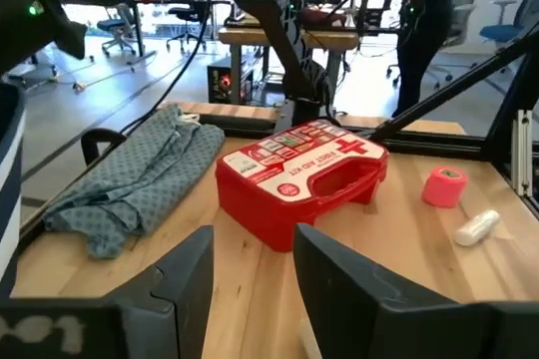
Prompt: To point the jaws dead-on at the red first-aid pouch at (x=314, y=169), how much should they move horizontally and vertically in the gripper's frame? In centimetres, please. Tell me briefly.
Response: Go 11.4 cm right and 8.4 cm down.

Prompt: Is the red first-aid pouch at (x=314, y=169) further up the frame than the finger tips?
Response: Yes.

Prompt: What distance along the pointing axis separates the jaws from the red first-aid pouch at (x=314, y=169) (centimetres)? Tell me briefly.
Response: 34.3 cm.

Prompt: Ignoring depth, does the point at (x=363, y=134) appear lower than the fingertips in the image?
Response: No.

